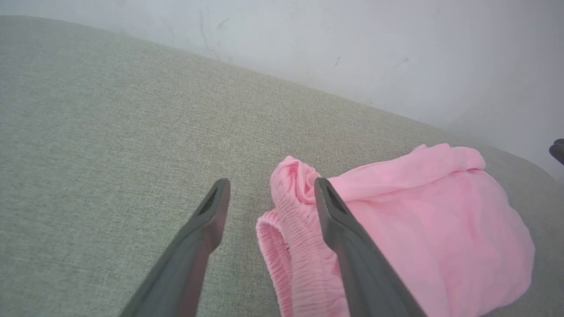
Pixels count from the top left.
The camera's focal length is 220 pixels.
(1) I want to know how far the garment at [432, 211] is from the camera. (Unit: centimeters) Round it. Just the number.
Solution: 20
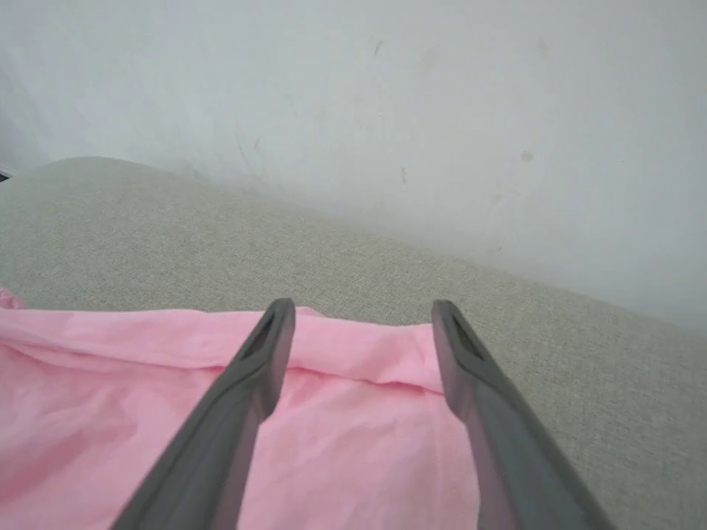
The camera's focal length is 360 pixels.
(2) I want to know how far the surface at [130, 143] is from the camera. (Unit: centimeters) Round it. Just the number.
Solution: 71
